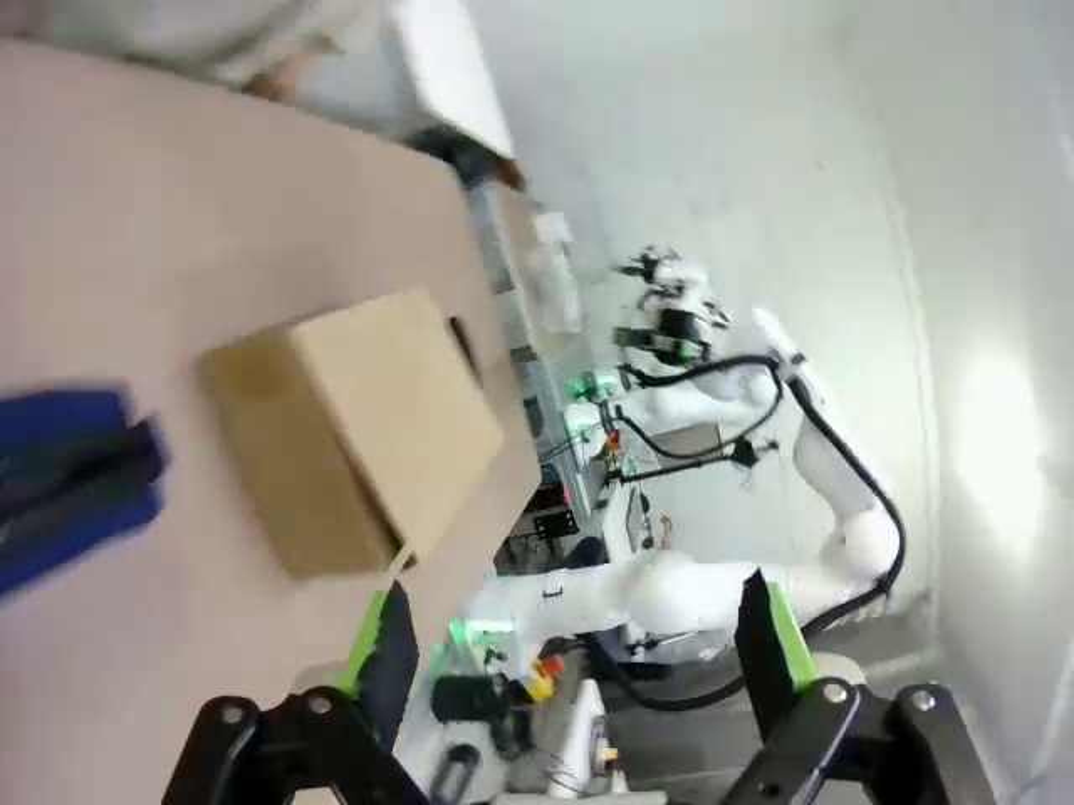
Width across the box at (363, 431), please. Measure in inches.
6.8 inches wide.

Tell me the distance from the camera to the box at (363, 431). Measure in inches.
Around 16.0 inches.

